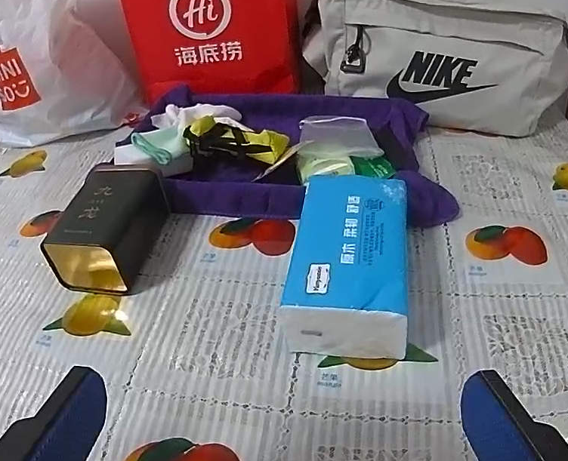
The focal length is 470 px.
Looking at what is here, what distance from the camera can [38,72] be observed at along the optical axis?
547 millimetres

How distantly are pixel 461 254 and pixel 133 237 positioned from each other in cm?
30.1

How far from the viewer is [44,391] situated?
0.331 meters

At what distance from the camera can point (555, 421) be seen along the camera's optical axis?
0.890 ft

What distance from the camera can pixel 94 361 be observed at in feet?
1.146

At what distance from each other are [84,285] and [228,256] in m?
0.141

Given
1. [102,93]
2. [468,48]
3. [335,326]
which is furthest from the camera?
[102,93]

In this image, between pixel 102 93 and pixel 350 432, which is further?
pixel 102 93

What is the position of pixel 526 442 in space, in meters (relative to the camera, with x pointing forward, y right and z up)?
(0.077, 0.049, -0.042)

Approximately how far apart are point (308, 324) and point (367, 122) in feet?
1.128

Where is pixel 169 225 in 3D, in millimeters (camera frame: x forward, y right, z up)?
(477, -120, 6)

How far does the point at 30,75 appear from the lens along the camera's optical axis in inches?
21.53

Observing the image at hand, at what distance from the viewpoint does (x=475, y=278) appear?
1.269 feet

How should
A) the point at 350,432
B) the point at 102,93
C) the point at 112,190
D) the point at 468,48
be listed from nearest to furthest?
1. the point at 350,432
2. the point at 112,190
3. the point at 468,48
4. the point at 102,93

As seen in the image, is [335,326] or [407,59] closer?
[335,326]

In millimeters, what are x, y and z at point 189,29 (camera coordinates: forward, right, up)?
(590, -130, 278)

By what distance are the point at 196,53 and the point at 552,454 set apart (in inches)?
25.21

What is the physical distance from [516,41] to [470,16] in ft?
0.225

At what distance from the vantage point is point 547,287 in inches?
14.51

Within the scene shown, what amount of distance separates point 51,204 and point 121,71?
24.2 centimetres

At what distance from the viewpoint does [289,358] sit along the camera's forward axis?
344 mm

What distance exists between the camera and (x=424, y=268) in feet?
1.316

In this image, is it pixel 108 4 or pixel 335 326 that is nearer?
pixel 335 326
